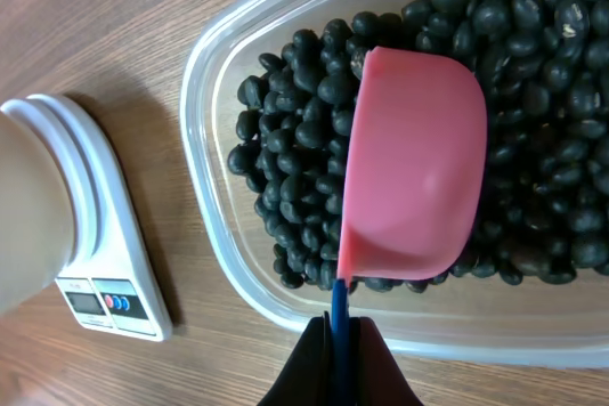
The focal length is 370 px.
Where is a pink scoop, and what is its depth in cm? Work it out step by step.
Position in the image: (419, 130)
Edges: (399, 278), (431, 55)
Size in pixels = √((431 - 399)² + (278 - 55)²) = 225 px
Actual size ≈ 5.9 cm
Depth = focal length × actual size / size in pixels = 370 × 5.9 / 225 = 9.7 cm
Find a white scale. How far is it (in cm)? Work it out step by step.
Position in the image: (107, 285)
Edges: (44, 95), (124, 334)
Size in pixels = √((124 - 44)² + (334 - 95)²) = 252 px
Actual size ≈ 21.4 cm
Depth = focal length × actual size / size in pixels = 370 × 21.4 / 252 = 31.4 cm
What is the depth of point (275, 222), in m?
0.14
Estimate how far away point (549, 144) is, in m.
0.10
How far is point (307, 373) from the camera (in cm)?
6.5
